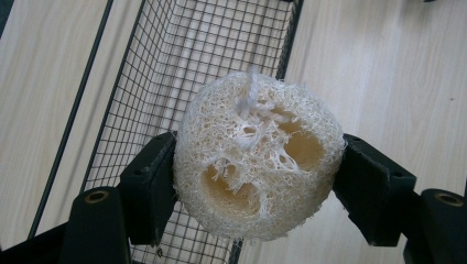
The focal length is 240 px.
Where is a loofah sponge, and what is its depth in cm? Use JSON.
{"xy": [260, 146], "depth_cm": 7.8}
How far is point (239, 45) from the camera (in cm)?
29.8
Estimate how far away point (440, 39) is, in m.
0.30
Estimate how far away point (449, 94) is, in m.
0.29
